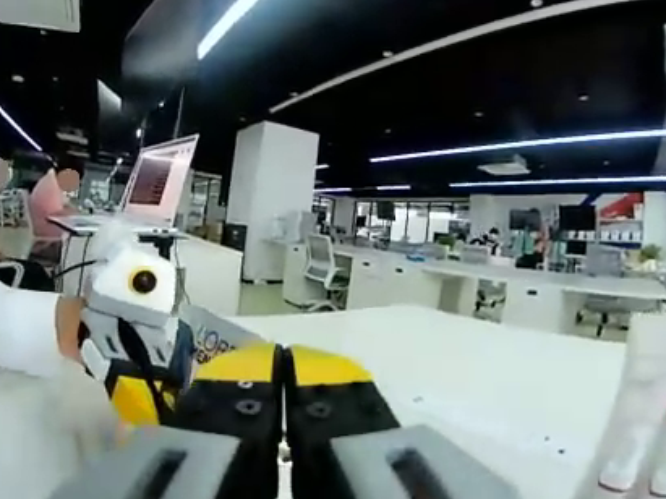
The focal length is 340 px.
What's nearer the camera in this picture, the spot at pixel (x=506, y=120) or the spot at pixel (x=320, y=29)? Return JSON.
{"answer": "spot at pixel (x=320, y=29)"}
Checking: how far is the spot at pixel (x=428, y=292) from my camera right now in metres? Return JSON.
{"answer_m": 2.77}
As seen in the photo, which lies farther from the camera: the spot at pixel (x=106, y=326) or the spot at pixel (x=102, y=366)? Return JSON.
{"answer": "spot at pixel (x=106, y=326)"}
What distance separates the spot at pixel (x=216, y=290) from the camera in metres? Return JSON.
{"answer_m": 2.11}
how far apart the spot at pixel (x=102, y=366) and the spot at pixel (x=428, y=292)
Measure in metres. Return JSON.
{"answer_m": 2.76}
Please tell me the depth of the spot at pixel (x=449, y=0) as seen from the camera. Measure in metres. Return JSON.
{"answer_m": 1.96}
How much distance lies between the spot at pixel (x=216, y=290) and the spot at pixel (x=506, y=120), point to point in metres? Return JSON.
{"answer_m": 3.93}
